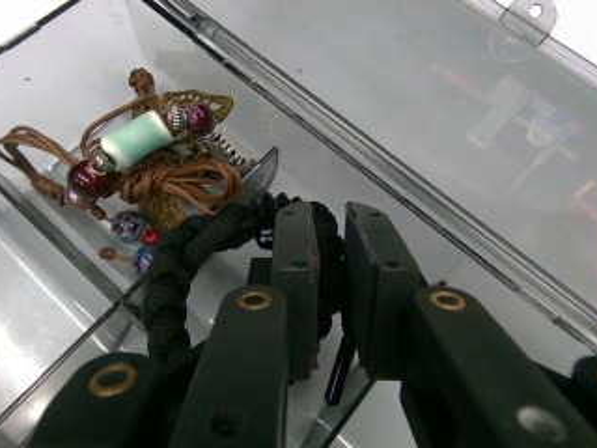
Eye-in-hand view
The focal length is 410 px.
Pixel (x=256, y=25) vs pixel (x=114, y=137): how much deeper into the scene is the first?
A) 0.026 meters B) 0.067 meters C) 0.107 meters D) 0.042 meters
B
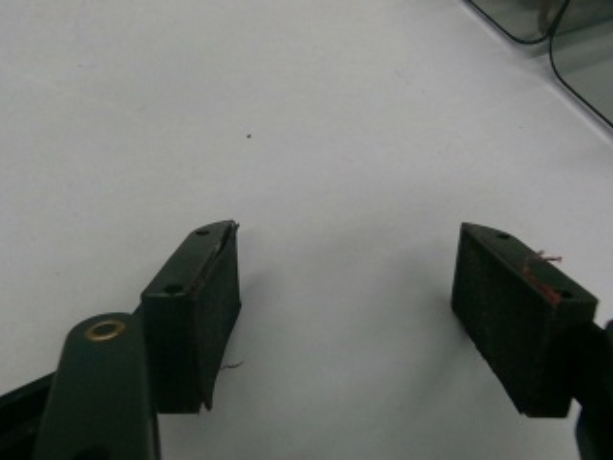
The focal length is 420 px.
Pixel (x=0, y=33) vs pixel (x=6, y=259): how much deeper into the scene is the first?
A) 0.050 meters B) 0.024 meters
A
